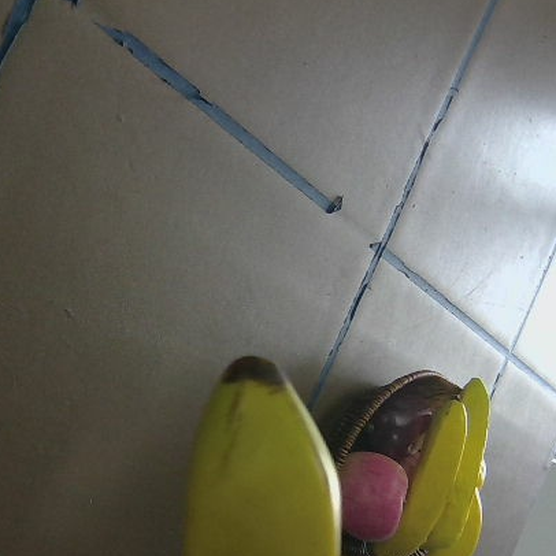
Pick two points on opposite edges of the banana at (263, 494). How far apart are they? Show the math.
Physical size ≈ 3.6 cm
Opposite edges: (188, 490), (338, 499)
Size in pixels = √((338 - 188)² + (499 - 490)²) = 150 px
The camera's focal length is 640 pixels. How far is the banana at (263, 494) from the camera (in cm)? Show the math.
Depth = focal length × physical size / size in pixels = 640 × 3.6 / 150 = 15.4 cm
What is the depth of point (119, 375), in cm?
44.3
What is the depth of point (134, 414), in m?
0.462
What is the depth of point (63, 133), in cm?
36.7
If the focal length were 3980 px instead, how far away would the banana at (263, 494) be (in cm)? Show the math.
Depth = focal length × physical size / size in pixels = 3980 × 3.6 / 150 = 95.5 cm
